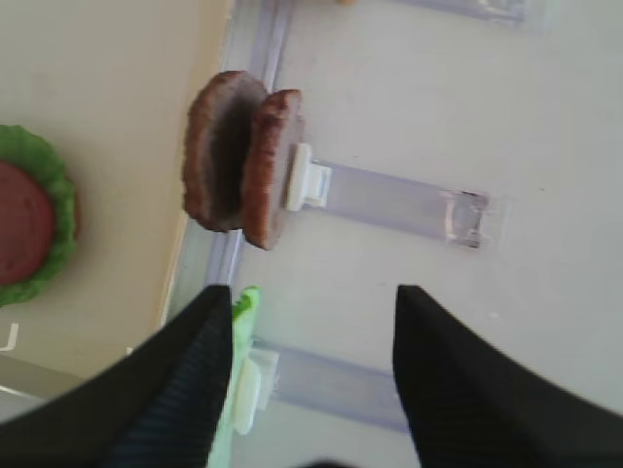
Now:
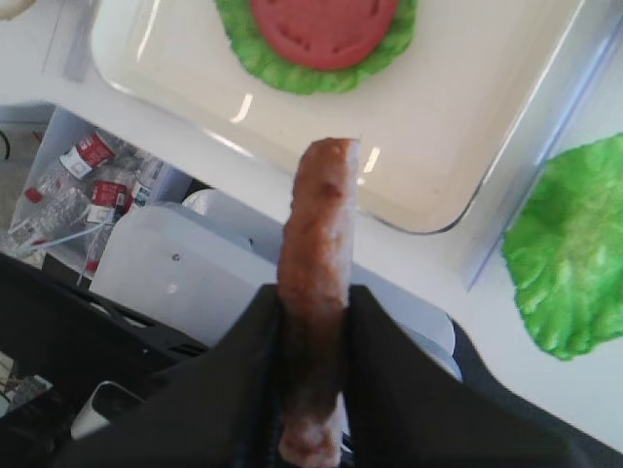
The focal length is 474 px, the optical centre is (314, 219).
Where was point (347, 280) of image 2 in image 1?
moved
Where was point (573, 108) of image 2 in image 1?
[230, 269]
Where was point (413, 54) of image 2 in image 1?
[95, 249]
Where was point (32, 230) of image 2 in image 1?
out of view
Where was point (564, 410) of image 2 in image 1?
out of view
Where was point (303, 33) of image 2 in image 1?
out of view
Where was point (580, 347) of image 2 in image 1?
out of view
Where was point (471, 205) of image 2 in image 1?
hidden
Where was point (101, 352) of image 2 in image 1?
out of view
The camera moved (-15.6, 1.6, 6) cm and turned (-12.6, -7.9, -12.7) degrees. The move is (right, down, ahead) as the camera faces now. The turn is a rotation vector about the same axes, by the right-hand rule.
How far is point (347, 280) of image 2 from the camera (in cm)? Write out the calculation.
Match in image 1: it moved, so can't triangulate
Depth ≈ 10.7 cm
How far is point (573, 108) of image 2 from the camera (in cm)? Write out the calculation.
Match in image 1: (230, 269)
Lens distortion: small
Without the rotation = (230, 269) rotated by (12.6, 7.9, 12.7) degrees = (298, 153)
Disparity in x = 298 - 573 = -275 px
Pixels from centre = 298 - 314 = -16 px
Depth = (focal length * move right - pixels from centre * move ahead) / disparity = (474 * (-15.6) - (-16) * 6) / (-275) = (-7394.4 - (-96)) / (-275) = -7298.4 / (-275) = 26.5 cm
